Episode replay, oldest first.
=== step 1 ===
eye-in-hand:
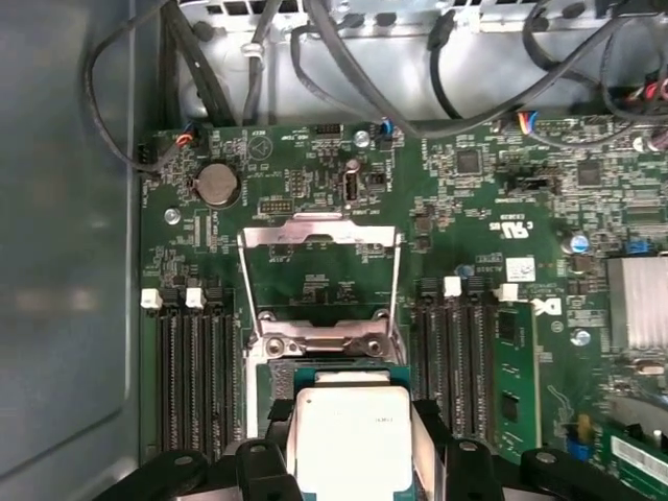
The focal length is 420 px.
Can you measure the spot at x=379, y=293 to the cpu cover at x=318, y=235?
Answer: 4.0 centimetres
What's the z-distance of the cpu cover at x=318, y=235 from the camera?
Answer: 20.2 centimetres
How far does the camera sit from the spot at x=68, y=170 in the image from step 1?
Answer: 15.7 centimetres
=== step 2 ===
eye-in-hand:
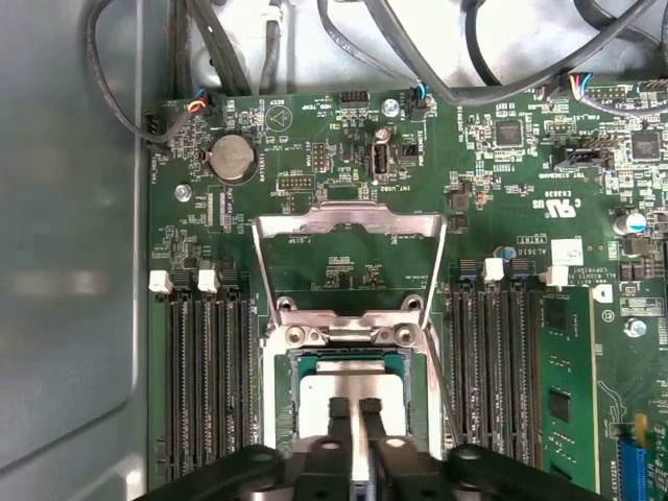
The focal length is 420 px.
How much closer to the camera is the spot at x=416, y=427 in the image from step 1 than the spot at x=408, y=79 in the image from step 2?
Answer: 5.2 centimetres
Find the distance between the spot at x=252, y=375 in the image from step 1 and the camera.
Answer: 19.6 centimetres
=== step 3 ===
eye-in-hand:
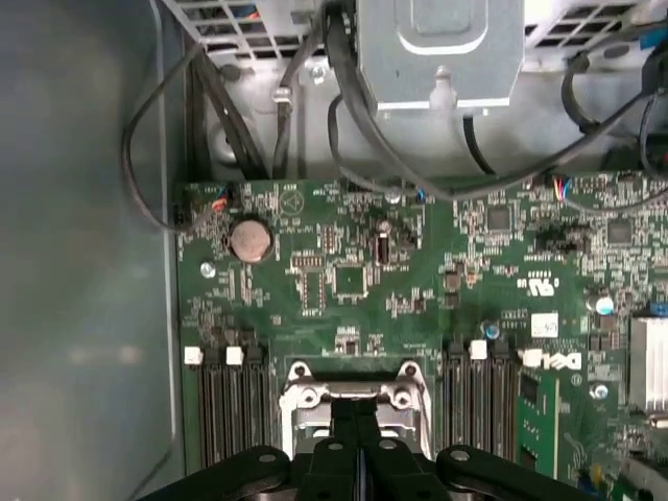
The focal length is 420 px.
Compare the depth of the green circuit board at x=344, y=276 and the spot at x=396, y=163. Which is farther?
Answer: the green circuit board at x=344, y=276
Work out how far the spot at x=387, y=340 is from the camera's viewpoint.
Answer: 20.9 centimetres
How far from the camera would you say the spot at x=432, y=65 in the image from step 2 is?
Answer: 19.7 centimetres
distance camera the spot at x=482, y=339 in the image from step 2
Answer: 17.5 centimetres
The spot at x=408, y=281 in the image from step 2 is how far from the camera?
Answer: 18.0 centimetres
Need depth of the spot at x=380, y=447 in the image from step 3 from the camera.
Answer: 11.3 centimetres
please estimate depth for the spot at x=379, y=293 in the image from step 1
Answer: 19.9 centimetres
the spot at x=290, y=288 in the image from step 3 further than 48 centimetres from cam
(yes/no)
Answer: no
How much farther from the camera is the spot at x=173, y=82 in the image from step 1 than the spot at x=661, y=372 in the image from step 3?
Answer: 3.3 centimetres
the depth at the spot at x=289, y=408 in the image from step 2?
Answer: 17.8 centimetres
